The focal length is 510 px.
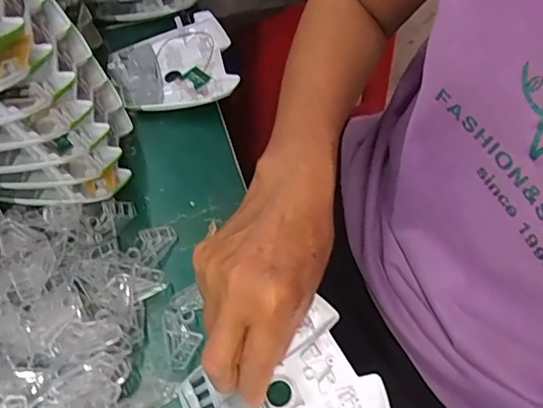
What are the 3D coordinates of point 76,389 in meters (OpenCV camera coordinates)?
(-0.115, 0.109, 0.295)

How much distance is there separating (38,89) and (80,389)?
0.596 feet

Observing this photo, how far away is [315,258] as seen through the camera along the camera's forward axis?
0.953ft

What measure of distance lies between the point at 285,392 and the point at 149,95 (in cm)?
27.4

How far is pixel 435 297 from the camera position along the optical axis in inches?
15.98

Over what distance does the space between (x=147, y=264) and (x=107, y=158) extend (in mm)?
85

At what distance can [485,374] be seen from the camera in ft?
1.313

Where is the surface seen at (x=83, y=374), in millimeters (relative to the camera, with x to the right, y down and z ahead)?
(-112, 101, 298)

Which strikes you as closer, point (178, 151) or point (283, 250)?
point (283, 250)

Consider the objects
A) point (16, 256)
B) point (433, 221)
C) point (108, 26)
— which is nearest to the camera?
point (16, 256)

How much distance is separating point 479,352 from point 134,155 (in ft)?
1.021

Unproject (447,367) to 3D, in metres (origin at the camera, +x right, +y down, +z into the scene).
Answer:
(0.142, 0.132, 0.423)

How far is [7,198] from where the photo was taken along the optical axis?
37.9 cm

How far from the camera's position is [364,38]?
384mm

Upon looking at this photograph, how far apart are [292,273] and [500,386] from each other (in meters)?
0.224

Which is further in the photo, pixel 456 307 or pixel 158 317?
pixel 456 307

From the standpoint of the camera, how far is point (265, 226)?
29.4 centimetres

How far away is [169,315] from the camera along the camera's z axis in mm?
344

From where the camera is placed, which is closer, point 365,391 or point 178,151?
point 365,391

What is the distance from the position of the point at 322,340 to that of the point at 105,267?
15.6cm

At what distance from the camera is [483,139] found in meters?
0.305

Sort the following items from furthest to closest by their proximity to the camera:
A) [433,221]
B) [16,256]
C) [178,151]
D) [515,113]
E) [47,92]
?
[178,151] → [433,221] → [16,256] → [47,92] → [515,113]

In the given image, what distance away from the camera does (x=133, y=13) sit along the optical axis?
492 mm
